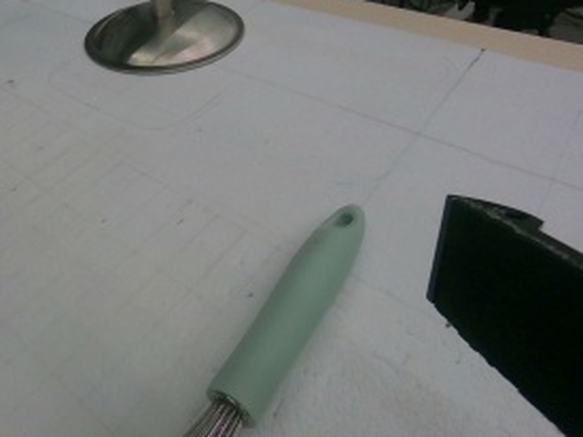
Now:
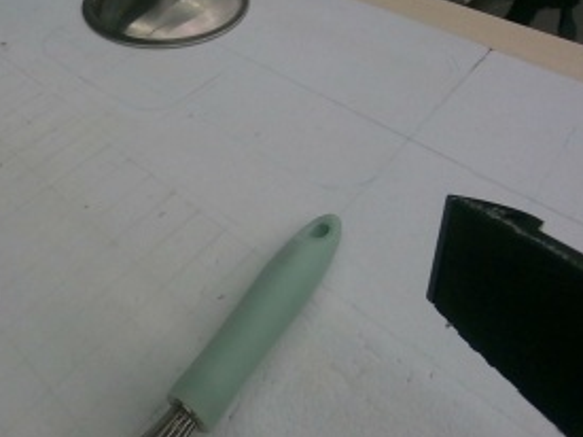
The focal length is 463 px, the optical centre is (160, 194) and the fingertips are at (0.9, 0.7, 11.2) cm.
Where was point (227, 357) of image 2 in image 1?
[266, 347]
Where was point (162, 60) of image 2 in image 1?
[166, 84]
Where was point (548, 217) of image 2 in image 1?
[568, 197]
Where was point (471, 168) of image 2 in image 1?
[484, 155]
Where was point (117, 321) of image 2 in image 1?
[146, 327]
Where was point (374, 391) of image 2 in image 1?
[423, 375]
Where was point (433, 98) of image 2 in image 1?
[435, 97]
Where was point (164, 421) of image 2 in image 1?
[206, 417]
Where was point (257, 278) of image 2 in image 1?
[286, 271]
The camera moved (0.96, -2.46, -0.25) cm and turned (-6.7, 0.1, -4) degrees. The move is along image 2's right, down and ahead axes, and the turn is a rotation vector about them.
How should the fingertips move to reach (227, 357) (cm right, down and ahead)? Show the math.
Same point in image 1: (266, 347)
Lens distortion: small
Without the rotation = (266, 347) rotated by (6.7, -0.1, 4) degrees = (253, 296)
Disparity in y = 296 - 357 = -61 px
Pixels from centre = 296 - 194 = 102 px
Depth = (focal length × move down - pixels from centre × move ahead) / disparity = (463 × (-2.46) - 102 × (-0.25)) / (-61) = (-1138.98 - (-25.5)) / (-61) = -1113.48 / (-61) = 18.3 cm
Right of the camera = (x - centre x) × depth / focal length = (227 - 160) × 18.3 / 463 = 2.6 cm
Down from the camera = (y - centre y) × depth / focal length = (357 - 194) × 18.3 / 463 = 6.4 cm
From the fingertips = (right, down, depth) - fingertips = (2.6, 6.4, 18.3) - (0.9, 0.7, 11.2) = (1.7, 5.7, 7.1) cm
Between the fingers? no
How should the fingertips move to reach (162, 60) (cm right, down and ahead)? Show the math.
Same point in image 1: (166, 84)
Lens distortion: small
Without the rotation = (166, 84) rotated by (6.7, -0.1, 4) degrees = (175, 26)
Disparity in y = 26 - 60 = -34 px
Pixels from centre = 26 - 194 = -168 px
Depth = (focal length × move down - pixels from centre × move ahead) / disparity = (463 × (-2.46) - (-168) × (-0.25)) / (-34) = (-1138.98 - 42) / (-34) = -1180.98 / (-34) = 34.7 cm
Right of the camera = (x - centre x) × depth / focal length = (162 - 160) × 34.7 / 463 = 0.1 cm
Down from the camera = (y - centre y) × depth / focal length = (60 - 194) × 34.7 / 463 = -10.0 cm
From the fingertips = (right, down, depth) - fingertips = (0.1, -10.0, 34.7) - (0.9, 0.7, 11.2) = (-0.8, -10.7, 23.5) cm
Between the fingers? no
